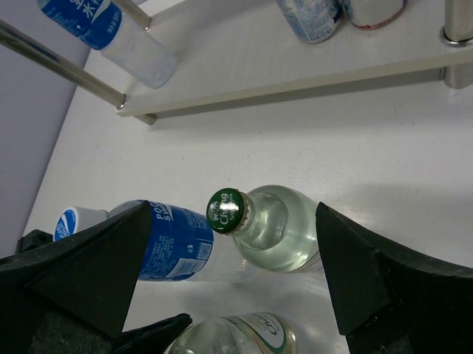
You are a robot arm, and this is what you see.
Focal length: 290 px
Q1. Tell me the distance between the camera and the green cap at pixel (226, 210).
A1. The camera is 0.165 m from the green cap at pixel (226, 210).

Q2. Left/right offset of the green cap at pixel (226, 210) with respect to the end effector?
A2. 0.004 m left.

